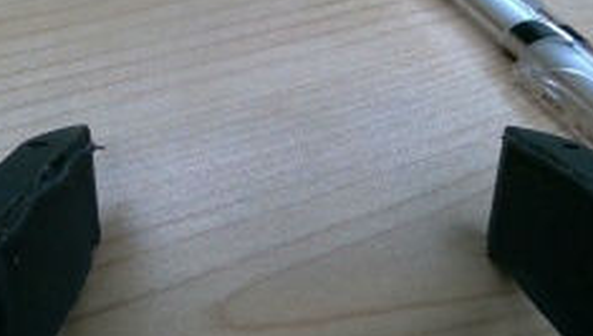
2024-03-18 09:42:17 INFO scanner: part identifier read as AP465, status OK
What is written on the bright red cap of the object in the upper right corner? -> The object in the upper right corner has no bright red part, as it is silver, black and clear.
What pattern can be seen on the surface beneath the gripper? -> Wood grain lines
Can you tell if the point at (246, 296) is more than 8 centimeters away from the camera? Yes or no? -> Yes.
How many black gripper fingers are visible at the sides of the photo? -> Two fingers
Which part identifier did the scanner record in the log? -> The scanner recorded the part identifier AP465.
